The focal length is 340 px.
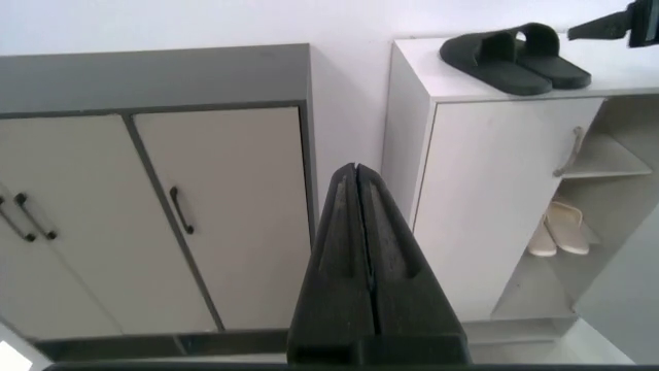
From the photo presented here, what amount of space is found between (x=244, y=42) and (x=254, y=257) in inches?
18.01

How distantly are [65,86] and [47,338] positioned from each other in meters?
0.770

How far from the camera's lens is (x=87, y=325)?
0.922 meters

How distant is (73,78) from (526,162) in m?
0.823

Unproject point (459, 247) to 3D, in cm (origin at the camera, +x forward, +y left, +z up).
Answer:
(74.8, -29.1, -12.4)

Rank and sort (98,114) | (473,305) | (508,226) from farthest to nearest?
(473,305) > (508,226) > (98,114)

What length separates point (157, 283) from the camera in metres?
0.797

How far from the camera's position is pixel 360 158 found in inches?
36.83

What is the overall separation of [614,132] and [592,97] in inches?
15.55

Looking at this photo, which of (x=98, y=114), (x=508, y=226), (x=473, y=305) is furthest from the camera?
(x=473, y=305)

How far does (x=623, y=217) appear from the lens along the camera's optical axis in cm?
79.4

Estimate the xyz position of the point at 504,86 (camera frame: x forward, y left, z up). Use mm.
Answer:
(516, -268, 158)

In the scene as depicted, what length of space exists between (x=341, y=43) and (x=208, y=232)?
1.595 feet

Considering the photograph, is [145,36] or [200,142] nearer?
[200,142]

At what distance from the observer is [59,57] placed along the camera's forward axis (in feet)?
2.364

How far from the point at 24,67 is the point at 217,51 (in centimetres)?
37.3

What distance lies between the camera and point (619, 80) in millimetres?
538

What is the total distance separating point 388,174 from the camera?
84.5cm

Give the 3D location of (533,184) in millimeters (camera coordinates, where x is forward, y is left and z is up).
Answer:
(636, -386, 11)

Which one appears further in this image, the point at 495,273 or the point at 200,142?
the point at 495,273

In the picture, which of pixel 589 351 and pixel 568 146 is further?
pixel 589 351

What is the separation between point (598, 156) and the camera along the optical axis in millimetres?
766

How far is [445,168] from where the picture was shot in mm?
599
